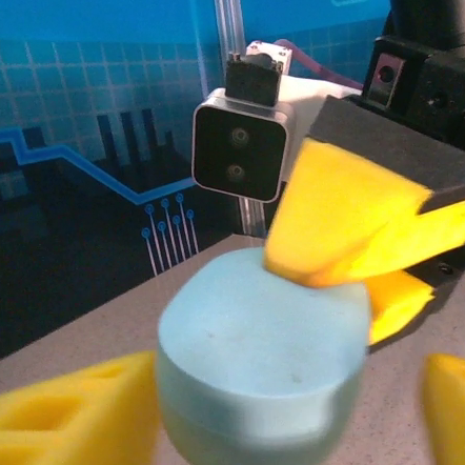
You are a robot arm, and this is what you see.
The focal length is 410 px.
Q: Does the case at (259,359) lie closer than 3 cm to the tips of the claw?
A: yep
